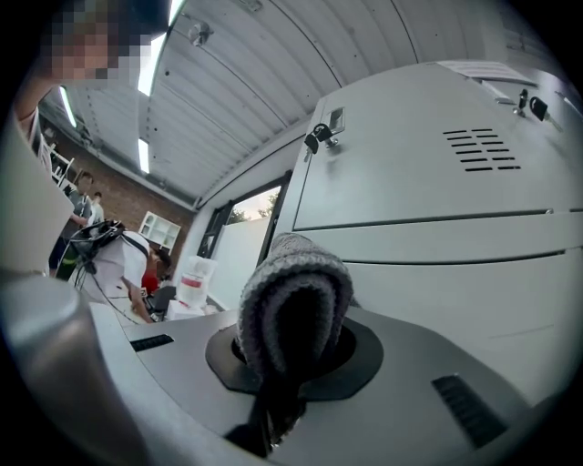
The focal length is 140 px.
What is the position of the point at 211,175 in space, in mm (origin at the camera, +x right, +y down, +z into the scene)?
(-1767, -1177, 2485)

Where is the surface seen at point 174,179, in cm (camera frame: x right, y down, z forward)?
(-325.6, -138.6, 282.6)

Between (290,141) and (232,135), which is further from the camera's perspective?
(232,135)

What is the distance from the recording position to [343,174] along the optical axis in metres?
0.144

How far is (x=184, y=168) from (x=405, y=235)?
3.726 meters

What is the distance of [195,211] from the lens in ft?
11.808

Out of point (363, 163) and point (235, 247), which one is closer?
point (363, 163)

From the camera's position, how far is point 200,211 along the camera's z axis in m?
3.373

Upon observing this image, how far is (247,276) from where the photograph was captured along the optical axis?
4.833ft

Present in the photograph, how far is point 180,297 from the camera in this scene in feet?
3.061

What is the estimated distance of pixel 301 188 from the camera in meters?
0.182

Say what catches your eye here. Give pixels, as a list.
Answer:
- cloth (296, 337)

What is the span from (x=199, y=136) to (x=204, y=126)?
24.8cm

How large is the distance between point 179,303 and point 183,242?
330.0 cm

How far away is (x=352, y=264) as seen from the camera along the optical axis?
101 mm

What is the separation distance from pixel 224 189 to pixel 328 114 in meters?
2.783

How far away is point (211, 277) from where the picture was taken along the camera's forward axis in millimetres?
1138

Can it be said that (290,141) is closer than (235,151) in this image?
Yes
